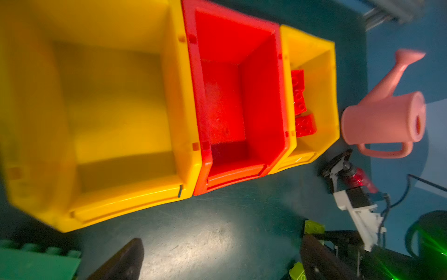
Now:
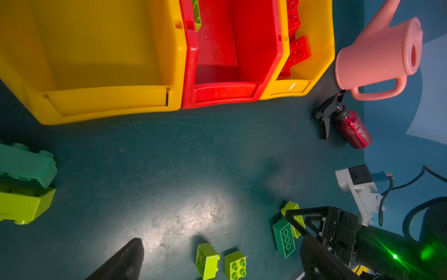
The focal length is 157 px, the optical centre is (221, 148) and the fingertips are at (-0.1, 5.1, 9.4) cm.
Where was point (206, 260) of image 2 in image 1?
out of view
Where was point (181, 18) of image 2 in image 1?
[198, 141]
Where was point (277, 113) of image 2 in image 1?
[283, 176]
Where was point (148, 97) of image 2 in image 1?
[162, 195]
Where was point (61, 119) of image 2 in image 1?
[81, 225]
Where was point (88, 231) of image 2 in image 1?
out of view
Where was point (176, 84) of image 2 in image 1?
[190, 183]
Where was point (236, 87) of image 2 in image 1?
[245, 171]
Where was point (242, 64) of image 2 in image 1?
[250, 141]
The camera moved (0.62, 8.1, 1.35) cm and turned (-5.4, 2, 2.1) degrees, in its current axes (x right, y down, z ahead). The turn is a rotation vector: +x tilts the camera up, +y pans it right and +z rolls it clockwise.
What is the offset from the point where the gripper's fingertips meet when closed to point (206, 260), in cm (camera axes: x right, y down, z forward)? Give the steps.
In image 1: out of view, so can't triangulate
Depth ≈ 21.5 cm
Right of the camera ≈ -2.0 cm
Down from the camera ≈ 14.3 cm
Offset = (right, down, depth) − fingertips = (-2.0, 14.3, 21.5) − (-0.1, 5.1, 9.4) = (-1.9, 9.2, 12.1) cm
Would the fingertips close on that exact spot? no
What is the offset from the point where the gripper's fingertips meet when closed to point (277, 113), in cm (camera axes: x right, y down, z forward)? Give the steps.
In image 1: (283, 176)
Lens distortion: small, but non-square pixels can throw off triangulation
Depth ≈ 30.4 cm
Right of the camera ≈ 10.9 cm
Down from the camera ≈ -6.3 cm
Offset = (right, down, depth) − fingertips = (10.9, -6.3, 30.4) − (-0.1, 5.1, 9.4) = (11.0, -11.4, 21.0) cm
Would the fingertips close on that exact spot? no
